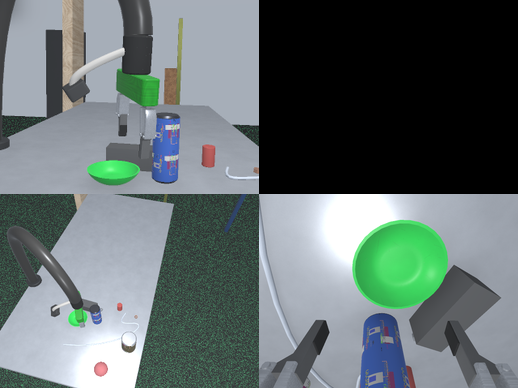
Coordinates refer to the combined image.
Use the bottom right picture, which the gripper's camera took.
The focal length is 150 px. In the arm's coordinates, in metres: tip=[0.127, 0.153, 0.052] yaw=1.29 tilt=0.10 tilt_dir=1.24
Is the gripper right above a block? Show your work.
Block: pixel (450, 306)
Spot straight below the gripper: (382, 289)
Offset right in the picture ≈ 0.075 m
Offset up in the picture ≈ -0.005 m
Picture right, in the arm's axes = (cos(yaw), sin(yaw)) = (cos(1.29), sin(1.29)) = (0.277, 0.961)
Picture up, in the arm's axes = (-sin(yaw), cos(yaw)) = (-0.961, 0.277)
Move = offset right × picture right + offset up × picture up = 0.075 × (0.277, 0.961) + (-0.005) × (-0.961, 0.277) = (0.026, 0.071) m
Target = tip + move = (0.127, 0.153) + (0.026, 0.071) = (0.153, 0.224) m
Length of the move = √(0.026² + 0.071²) = 0.076 m
Lined up (within 0.02 m)? 0.076 ≥ 0.02, so no
